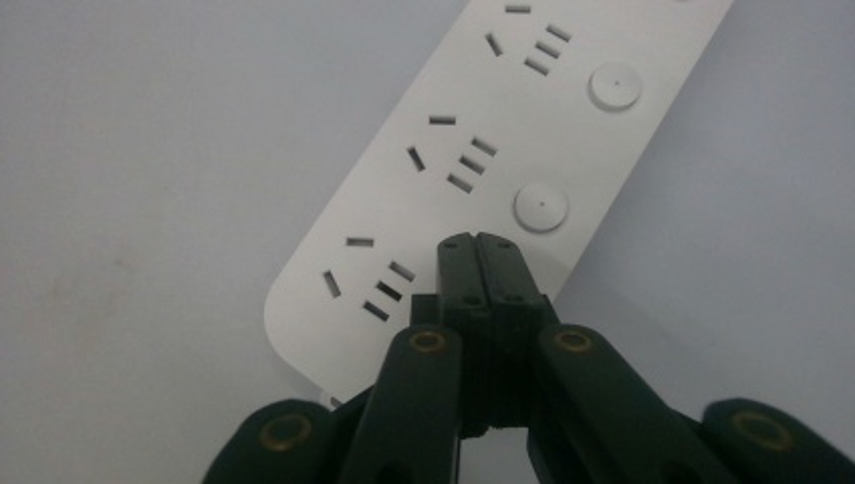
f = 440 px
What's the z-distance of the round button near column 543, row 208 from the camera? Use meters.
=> Roughly 0.119 meters from the viewpoint.
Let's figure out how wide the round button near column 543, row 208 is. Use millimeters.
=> My estimate is 14 millimeters.
